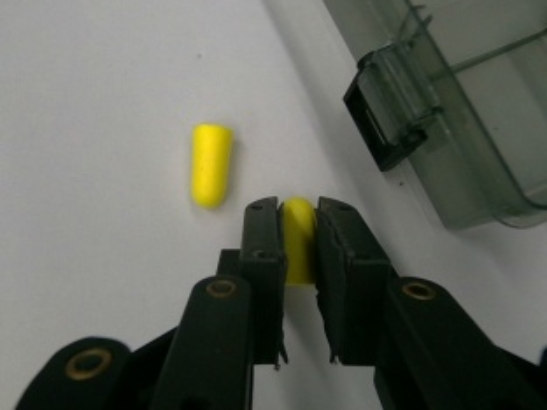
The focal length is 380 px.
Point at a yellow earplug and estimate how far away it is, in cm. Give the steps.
Location: (297, 240)
Opposite edges: (298, 197), (298, 284)
Apparent span = 284 - 197 = 87 px
Actual span ≈ 2.0 cm
Distance from the camera = focal length × actual span / apparent span = 380 × 2.0 / 87 = 8.7 cm
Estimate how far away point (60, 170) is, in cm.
12.6
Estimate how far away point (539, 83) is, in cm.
12.2
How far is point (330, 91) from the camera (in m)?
0.126
